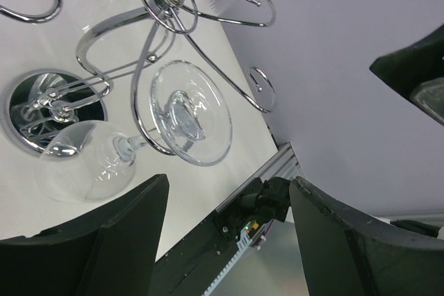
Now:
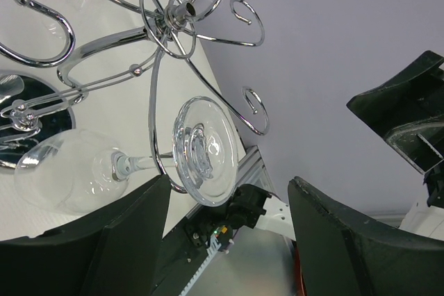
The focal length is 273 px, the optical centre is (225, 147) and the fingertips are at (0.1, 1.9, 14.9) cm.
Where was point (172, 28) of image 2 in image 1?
[171, 4]
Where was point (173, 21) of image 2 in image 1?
out of view
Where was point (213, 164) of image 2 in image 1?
[202, 126]
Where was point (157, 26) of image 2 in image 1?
[156, 4]
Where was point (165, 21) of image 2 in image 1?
out of view
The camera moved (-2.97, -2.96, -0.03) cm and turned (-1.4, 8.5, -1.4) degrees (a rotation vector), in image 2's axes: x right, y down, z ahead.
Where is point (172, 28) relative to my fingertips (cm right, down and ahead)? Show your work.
Same point in image 1: (171, 4)
Lens distortion: small
Corrected for the turn = (171, 4) rotated by (1.4, -8.5, 1.4) degrees = (130, -13)
Disparity in x = 130 - 172 = -42 px
Pixels from centre = 130 - 225 = -95 px
Depth = (focal length * move right - pixels from centre * move ahead) / disparity = (273 * (-2.97) - (-95) * (-0.03)) / (-42) = (-810.81 - 2.85) / (-42) = -813.66 / (-42) = 19.4 cm
Right of the camera = (x - centre x) * depth / focal length = (172 - 225) * 19.4 / 273 = -3.8 cm
Down from the camera = (y - centre y) * depth / focal length = (28 - 147) * 19.4 / 273 = -8.5 cm
From the fingertips = (right, down, depth) - fingertips = (-3.8, -8.5, 19.4) - (0.1, 1.9, 14.9) = (-3.9, -10.4, 4.5) cm
Would the fingertips close on that exact spot? no
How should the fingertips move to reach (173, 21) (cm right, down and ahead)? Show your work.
Same point in image 1: out of view, so can't triangulate
Depth ≈ 19.0 cm
Right of the camera ≈ -3.7 cm
Down from the camera ≈ -8.9 cm
From the fingertips = (right, down, depth) - fingertips = (-3.7, -8.9, 19.0) - (0.1, 1.9, 14.9) = (-3.8, -10.8, 4.1) cm
Would the fingertips close on that exact spot? no
